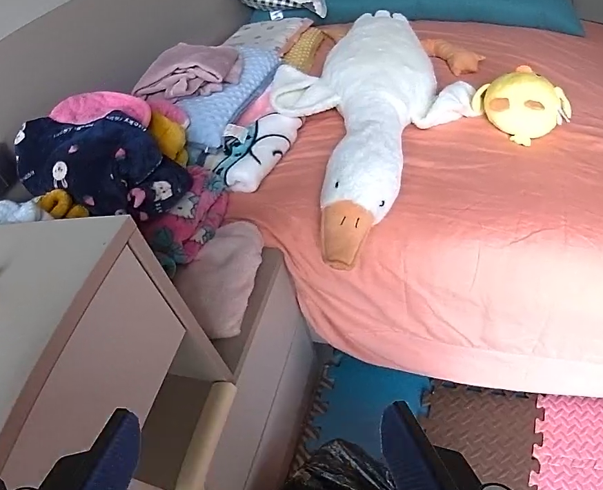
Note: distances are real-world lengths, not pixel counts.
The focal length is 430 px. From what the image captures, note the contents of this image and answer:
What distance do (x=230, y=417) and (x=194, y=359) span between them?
0.112m

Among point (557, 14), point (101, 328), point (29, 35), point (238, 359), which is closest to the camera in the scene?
point (101, 328)

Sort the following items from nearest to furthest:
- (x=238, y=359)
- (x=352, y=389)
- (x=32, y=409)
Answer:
1. (x=32, y=409)
2. (x=238, y=359)
3. (x=352, y=389)

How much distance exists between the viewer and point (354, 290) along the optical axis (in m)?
0.787

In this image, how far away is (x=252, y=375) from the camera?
66.9cm

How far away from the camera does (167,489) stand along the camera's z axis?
495mm

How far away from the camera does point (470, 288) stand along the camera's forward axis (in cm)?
70.9

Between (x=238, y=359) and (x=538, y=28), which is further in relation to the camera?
(x=538, y=28)

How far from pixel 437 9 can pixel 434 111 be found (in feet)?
2.982

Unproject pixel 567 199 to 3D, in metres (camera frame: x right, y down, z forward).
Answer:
(0.502, -0.103, 0.686)

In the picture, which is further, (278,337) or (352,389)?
(352,389)

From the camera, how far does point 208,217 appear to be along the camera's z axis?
767 millimetres

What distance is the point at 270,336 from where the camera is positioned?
74.3cm

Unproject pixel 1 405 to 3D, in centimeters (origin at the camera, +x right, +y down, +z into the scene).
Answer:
(-23.7, 12.0, 25.5)

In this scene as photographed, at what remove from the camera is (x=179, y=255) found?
69.6 centimetres

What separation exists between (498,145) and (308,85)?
45.4 centimetres

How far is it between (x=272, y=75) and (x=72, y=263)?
819mm

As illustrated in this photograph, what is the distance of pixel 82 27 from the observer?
849mm

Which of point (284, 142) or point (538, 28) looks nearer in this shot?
point (284, 142)

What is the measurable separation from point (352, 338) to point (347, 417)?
223 mm

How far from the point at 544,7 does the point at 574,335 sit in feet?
4.507

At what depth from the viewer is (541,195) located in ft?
2.309

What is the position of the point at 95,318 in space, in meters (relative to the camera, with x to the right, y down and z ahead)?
(-0.187, 0.063, 0.349)
